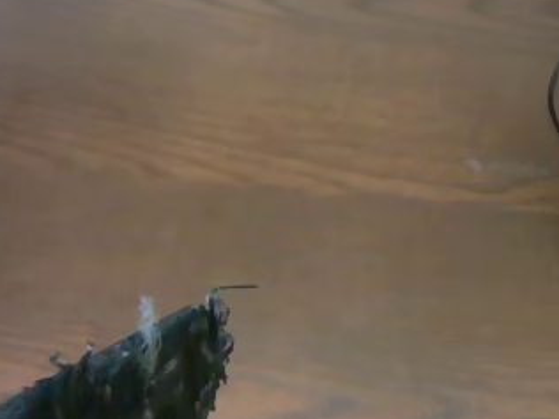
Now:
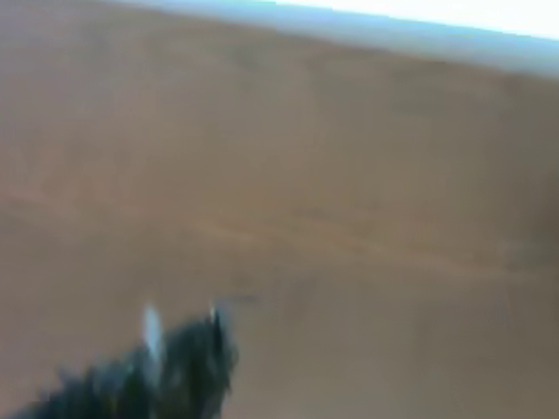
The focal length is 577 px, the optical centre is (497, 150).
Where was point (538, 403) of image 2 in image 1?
[518, 318]
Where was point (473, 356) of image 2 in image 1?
[452, 277]
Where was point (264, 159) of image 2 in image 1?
[226, 96]
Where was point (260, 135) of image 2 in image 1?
[220, 71]
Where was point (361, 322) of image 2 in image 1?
[339, 252]
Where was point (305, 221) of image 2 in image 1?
[274, 157]
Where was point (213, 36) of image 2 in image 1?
out of view
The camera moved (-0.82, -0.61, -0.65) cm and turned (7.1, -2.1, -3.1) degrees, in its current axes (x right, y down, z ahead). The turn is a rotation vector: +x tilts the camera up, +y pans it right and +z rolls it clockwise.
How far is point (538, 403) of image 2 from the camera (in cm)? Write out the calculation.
Match in image 1: (518, 318)
Lens distortion: small
With the camera's turn undone = (518, 318) rotated by (-7.1, 2.1, 3.1) degrees = (529, 401)
Disparity in x = 529 - 538 = -9 px, too small to triangulate
Depth by eye ≈ 48.6 cm
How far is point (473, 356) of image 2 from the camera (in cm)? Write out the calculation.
Match in image 1: (452, 277)
Lens distortion: small
With the camera's turn undone = (452, 277) rotated by (-7.1, 2.1, 3.1) degrees = (463, 352)
Disparity in x = 463 - 473 = -10 px
Pixels from centre = 463 - 497 = -34 px
Depth = (focal length × move right - pixels from centre × move ahead) / disparity = (577 × (-0.82) - (-34) × (-0.65)) / (-10) = (-473.14 - 22.1) / (-10) = -495.24 / (-10) = 49.5 cm
